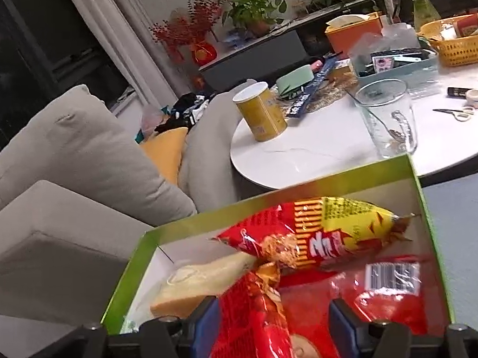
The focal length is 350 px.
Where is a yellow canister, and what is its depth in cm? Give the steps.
Location: (264, 115)
Edge pixels: (245, 120), (276, 103)
Apparent size = √((276 - 245)² + (120 - 103)²) = 35 px
Real size ≈ 7.8 cm
Depth = focal length × real size / apparent size = 350 × 7.8 / 35 = 78.0 cm
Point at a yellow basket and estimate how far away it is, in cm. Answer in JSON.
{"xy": [468, 50], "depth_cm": 60.0}
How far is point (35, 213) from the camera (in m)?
0.339
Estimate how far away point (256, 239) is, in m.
0.245
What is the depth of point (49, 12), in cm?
142.8
